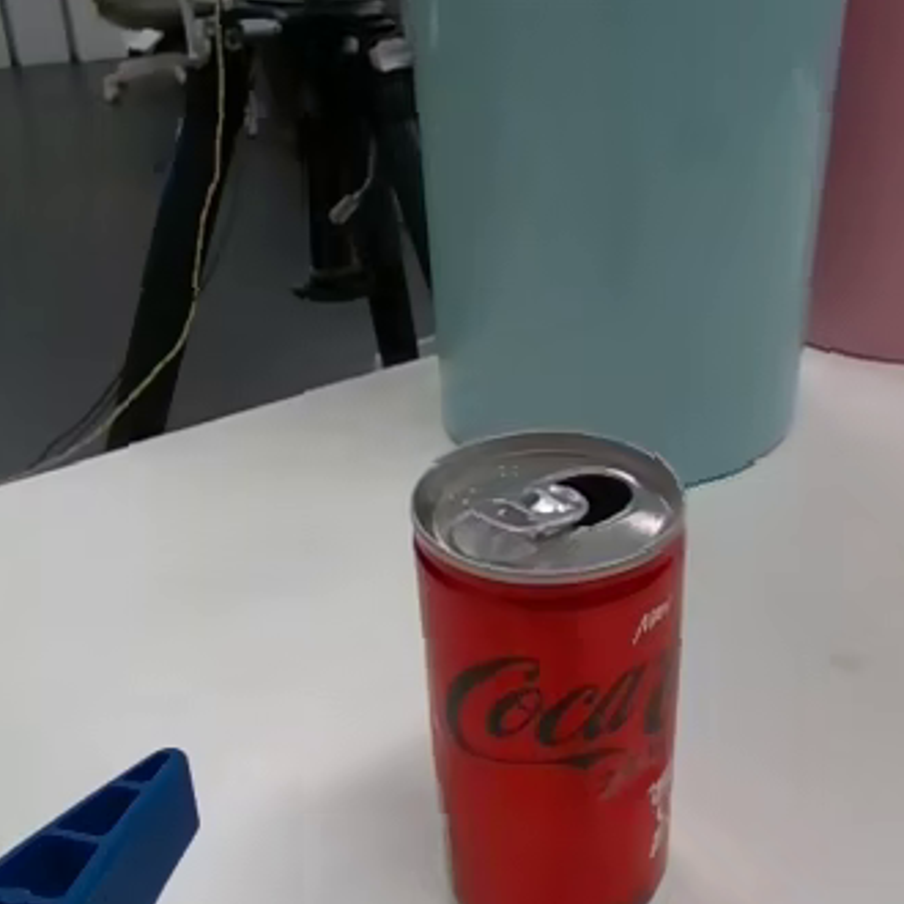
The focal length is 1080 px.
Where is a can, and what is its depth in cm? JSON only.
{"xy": [554, 606], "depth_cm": 18.6}
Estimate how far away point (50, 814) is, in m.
0.264
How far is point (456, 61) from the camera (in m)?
0.342
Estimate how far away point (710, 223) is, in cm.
35.4
